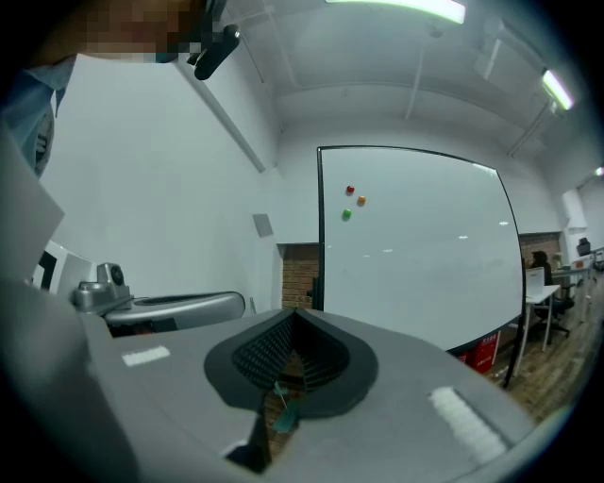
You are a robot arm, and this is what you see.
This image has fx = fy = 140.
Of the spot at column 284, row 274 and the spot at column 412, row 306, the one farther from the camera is the spot at column 284, row 274.
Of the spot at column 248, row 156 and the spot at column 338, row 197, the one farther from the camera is the spot at column 248, row 156.
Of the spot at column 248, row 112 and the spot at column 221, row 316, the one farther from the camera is the spot at column 248, row 112.
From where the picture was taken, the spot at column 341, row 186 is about 526 mm away.
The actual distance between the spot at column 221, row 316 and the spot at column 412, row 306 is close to 553 mm.
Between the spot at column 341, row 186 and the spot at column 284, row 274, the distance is 1056 mm.
